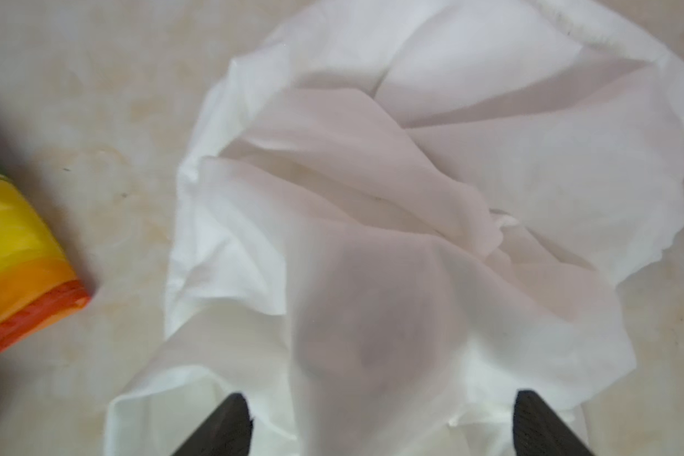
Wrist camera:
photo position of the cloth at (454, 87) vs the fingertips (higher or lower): higher
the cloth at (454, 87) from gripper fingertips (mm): 159
